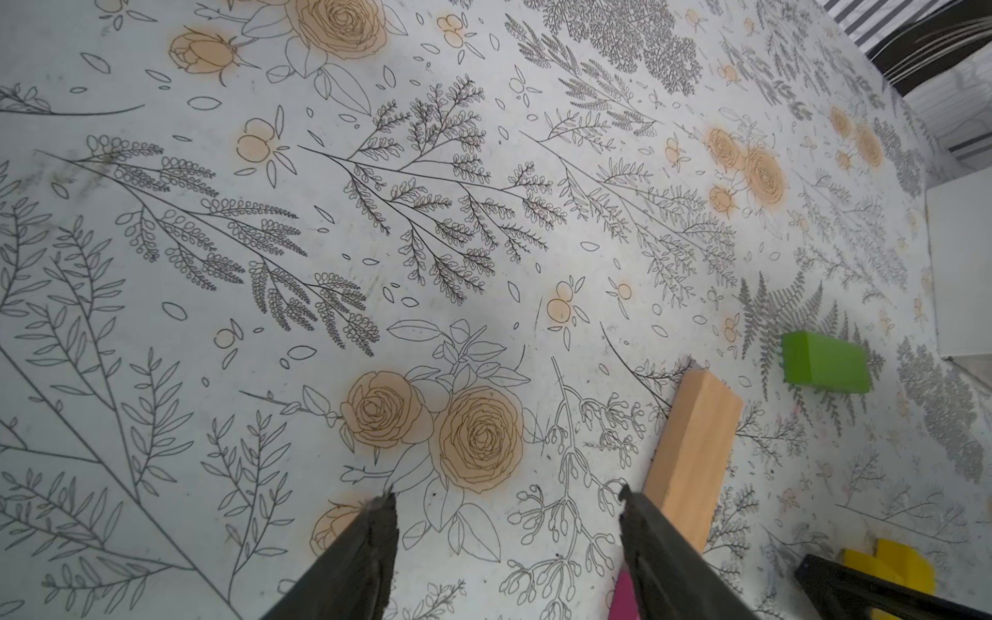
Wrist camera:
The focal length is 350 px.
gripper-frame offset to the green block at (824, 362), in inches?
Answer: right: 7.9, down: 1.4 and forward: 4.6
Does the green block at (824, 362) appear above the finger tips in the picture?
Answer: Yes.
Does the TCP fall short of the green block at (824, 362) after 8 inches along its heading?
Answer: No.
